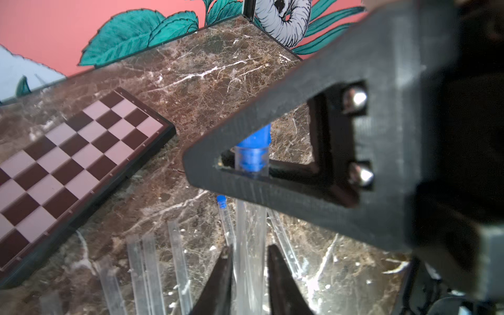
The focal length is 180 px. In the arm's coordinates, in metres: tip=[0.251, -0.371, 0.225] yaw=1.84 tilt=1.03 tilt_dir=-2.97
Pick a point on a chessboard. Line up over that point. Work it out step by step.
Chessboard: pixel (58, 177)
Spot straight below the gripper: (227, 263)
Offset right in the picture: about -0.259 m
Offset up in the picture: about 0.103 m
Picture right, in the arm's axes = (cos(yaw), sin(yaw)) = (cos(1.84), sin(1.84)) = (-0.266, 0.964)
Picture up, in the arm's axes = (-sin(yaw), cos(yaw)) = (-0.964, -0.266)
Move = offset right * picture right + offset up * picture up = -0.259 * (-0.266, 0.964) + 0.103 * (-0.964, -0.266) = (-0.030, -0.277) m
Target = tip + move = (0.251, -0.371) + (-0.030, -0.277) = (0.221, -0.648) m
Distance to move = sqrt((-0.030)^2 + (-0.277)^2) = 0.279 m
Lined up before moving (within 0.02 m)? 0.279 >= 0.02, so no
